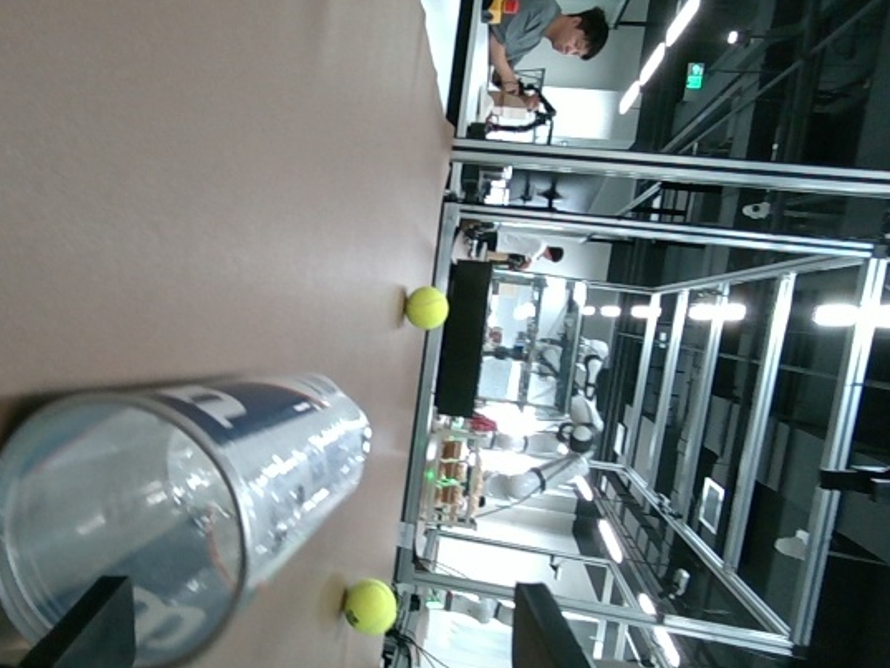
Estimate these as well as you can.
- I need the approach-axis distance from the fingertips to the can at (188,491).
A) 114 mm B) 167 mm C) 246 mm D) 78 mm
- A
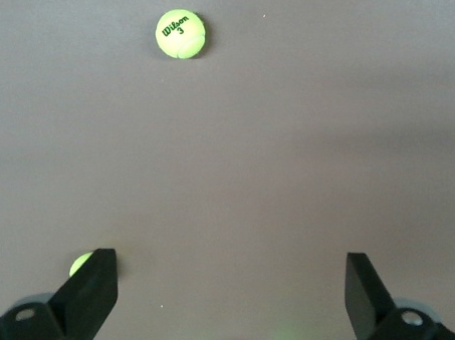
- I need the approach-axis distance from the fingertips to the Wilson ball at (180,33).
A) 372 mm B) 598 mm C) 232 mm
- A
